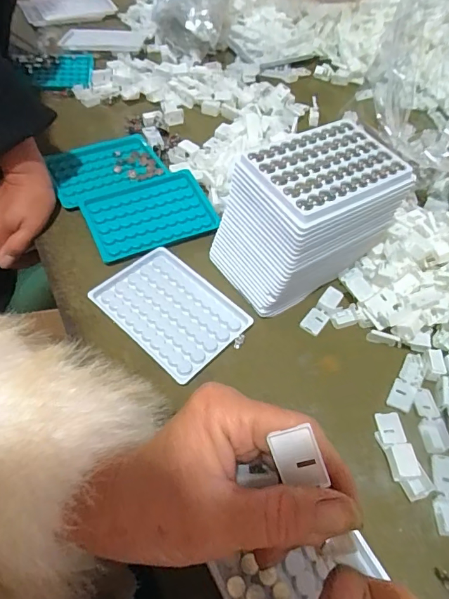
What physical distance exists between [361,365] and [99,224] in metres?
0.299

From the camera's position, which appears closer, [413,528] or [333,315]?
[413,528]

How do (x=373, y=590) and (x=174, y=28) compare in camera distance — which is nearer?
(x=373, y=590)

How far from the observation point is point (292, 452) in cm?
18.4

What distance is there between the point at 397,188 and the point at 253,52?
0.466 m

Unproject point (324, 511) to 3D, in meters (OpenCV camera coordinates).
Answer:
(0.039, 0.083, 0.171)

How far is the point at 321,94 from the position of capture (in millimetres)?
724

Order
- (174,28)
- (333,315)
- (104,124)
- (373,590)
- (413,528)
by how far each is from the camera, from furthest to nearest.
(174,28)
(104,124)
(333,315)
(413,528)
(373,590)

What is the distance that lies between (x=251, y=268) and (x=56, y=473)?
255mm

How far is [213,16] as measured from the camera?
0.664 meters

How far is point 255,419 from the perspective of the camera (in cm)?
18.6

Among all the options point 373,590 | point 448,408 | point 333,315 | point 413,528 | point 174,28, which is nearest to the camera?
point 373,590

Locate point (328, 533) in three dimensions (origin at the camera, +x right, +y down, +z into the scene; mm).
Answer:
(41, 92, 171)

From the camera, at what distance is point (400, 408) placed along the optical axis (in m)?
0.372

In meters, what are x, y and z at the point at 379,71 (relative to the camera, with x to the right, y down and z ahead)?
(0.253, -0.372, 0.711)

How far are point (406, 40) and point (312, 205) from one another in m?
0.571

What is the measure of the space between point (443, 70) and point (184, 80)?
0.414 meters

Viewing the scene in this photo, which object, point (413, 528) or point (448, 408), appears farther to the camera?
point (448, 408)

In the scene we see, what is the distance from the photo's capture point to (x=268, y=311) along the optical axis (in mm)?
414

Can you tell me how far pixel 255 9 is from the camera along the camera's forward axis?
75.3cm

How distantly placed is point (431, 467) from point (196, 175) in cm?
38.6

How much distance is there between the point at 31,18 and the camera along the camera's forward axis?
2.421ft

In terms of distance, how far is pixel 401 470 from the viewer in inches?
12.91
